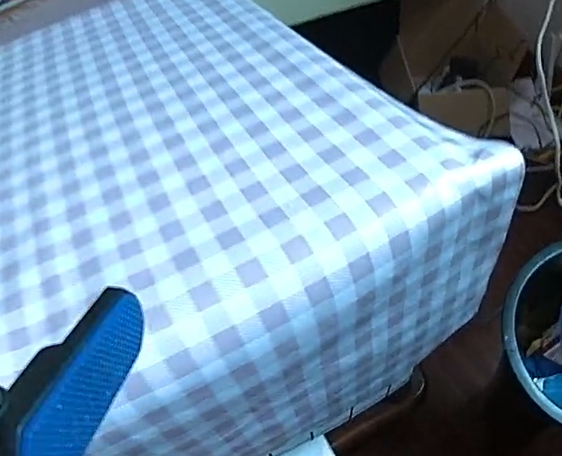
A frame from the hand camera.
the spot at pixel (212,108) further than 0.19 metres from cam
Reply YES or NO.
YES

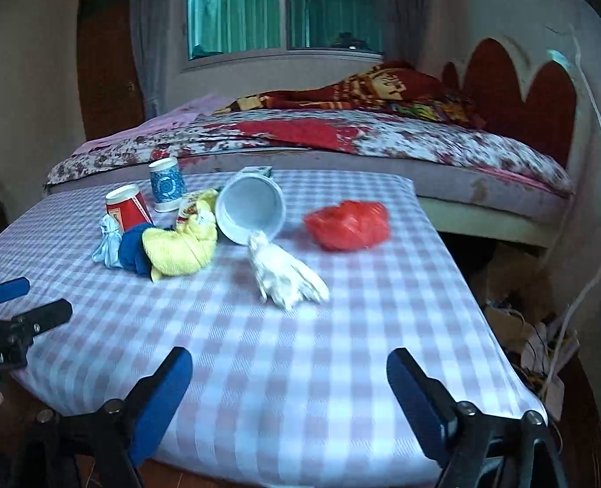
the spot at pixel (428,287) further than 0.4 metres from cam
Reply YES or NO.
NO

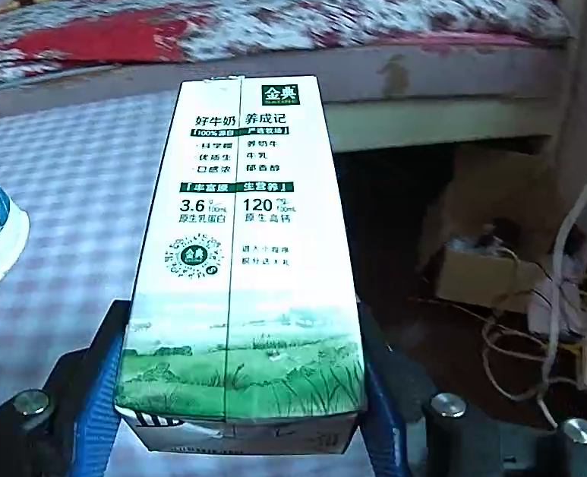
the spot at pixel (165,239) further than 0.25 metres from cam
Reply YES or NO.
NO

